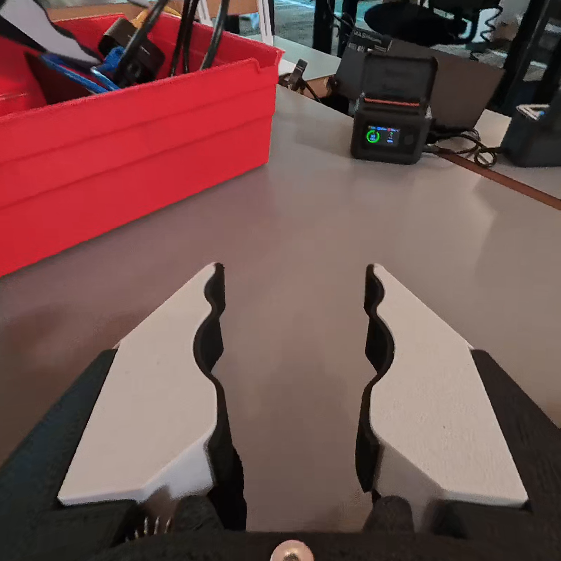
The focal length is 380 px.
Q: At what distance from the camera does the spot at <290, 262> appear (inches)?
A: 12 in
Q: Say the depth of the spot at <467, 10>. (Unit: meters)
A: 2.07 m
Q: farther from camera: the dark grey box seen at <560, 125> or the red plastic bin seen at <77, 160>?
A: The dark grey box
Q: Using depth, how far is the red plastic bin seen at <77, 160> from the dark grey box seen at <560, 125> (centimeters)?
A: 42 cm
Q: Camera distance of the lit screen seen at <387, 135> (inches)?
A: 16 in
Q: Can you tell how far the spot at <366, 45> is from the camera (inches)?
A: 23 in
